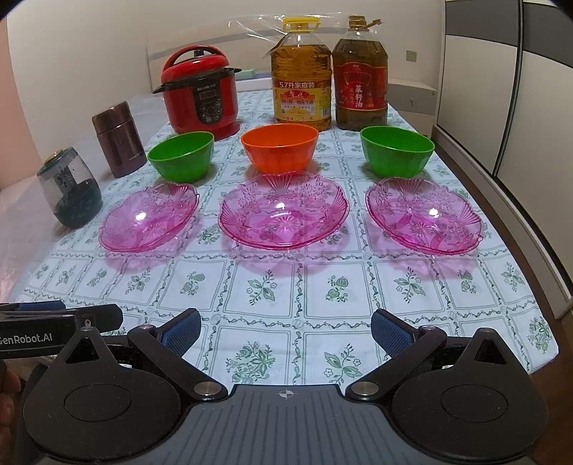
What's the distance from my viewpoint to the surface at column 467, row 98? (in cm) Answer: 129.5
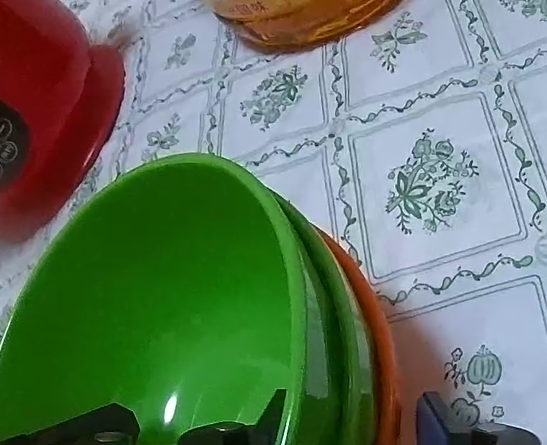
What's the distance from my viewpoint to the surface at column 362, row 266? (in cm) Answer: 24.7
